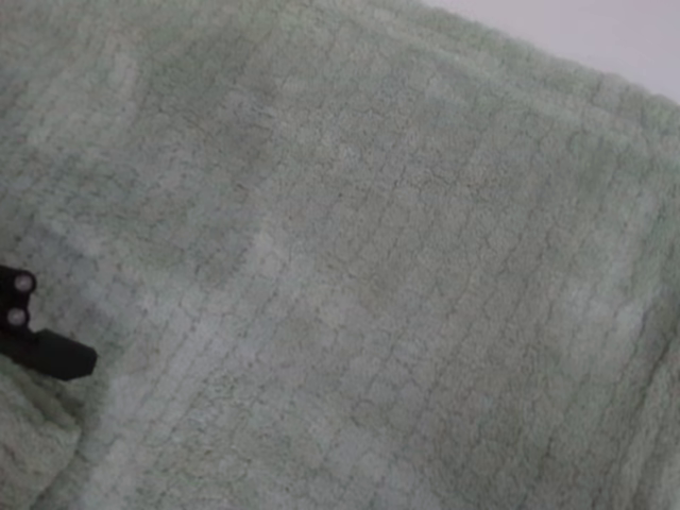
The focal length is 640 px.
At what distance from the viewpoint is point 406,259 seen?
8.20 inches

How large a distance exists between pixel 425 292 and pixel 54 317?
4.99 inches

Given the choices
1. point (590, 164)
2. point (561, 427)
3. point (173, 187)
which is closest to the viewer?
point (561, 427)

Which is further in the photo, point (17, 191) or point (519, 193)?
point (17, 191)

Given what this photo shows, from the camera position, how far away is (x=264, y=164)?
0.756ft

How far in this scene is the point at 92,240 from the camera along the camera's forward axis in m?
0.23

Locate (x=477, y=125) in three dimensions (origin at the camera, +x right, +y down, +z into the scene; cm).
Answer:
(4.5, -4.5, 22.1)

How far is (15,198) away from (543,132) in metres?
0.19

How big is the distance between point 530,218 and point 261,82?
0.11 m

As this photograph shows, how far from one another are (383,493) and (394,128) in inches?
4.75

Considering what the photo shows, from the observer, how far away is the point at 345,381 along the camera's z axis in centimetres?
19.7

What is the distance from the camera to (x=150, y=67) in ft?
0.83

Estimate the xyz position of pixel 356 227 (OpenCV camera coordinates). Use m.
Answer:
(0.003, -0.010, 0.215)

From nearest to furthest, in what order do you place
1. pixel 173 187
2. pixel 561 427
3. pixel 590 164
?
pixel 561 427
pixel 590 164
pixel 173 187

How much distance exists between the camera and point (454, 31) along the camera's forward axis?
9.27 inches

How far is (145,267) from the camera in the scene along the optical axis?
0.22 metres

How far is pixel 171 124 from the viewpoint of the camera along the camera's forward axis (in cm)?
24.3

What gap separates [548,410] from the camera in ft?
0.61

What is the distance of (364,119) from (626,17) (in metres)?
0.10

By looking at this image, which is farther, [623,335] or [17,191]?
[17,191]

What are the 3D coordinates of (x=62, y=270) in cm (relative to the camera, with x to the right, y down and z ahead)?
(-10.0, 0.5, 22.8)

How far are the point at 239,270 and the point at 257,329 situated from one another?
2.2 cm
